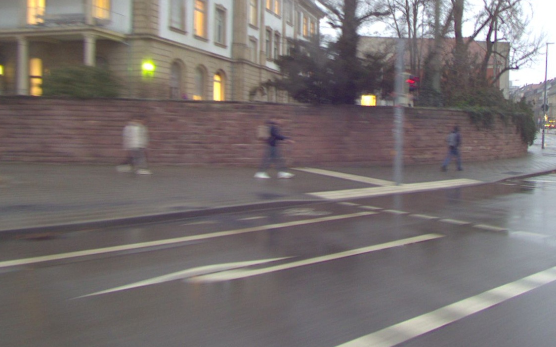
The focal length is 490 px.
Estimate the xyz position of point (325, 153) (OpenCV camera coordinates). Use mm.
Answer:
(1816, -738, 18447)

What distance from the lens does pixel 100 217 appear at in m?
8.43

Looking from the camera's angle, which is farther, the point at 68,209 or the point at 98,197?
the point at 98,197

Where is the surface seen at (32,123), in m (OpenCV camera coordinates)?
(-8.09, -1.62, 16.86)

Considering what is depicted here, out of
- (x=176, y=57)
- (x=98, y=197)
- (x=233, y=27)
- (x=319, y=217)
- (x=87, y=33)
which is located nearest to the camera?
(x=98, y=197)

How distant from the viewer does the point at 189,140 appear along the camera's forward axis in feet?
56.3

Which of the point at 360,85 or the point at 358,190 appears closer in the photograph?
the point at 358,190

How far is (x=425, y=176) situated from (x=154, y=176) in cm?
845

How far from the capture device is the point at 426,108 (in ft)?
66.5

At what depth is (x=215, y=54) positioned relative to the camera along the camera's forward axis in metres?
35.9

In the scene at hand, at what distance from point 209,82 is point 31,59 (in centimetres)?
1144

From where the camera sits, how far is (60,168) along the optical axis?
1525 centimetres

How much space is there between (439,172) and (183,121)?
361 inches

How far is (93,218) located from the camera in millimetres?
8409

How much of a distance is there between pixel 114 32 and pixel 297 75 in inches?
582

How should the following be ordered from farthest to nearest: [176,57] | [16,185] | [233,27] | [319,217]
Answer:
[233,27] → [176,57] → [319,217] → [16,185]

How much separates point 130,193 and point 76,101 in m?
7.32

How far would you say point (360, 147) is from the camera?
746 inches

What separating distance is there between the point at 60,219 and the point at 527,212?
8331 millimetres

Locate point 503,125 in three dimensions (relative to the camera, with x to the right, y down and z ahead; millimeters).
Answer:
(11569, -2353, 24229)

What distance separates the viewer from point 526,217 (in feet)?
28.4

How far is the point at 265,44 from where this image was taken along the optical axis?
43782 millimetres

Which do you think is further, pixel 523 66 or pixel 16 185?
pixel 523 66
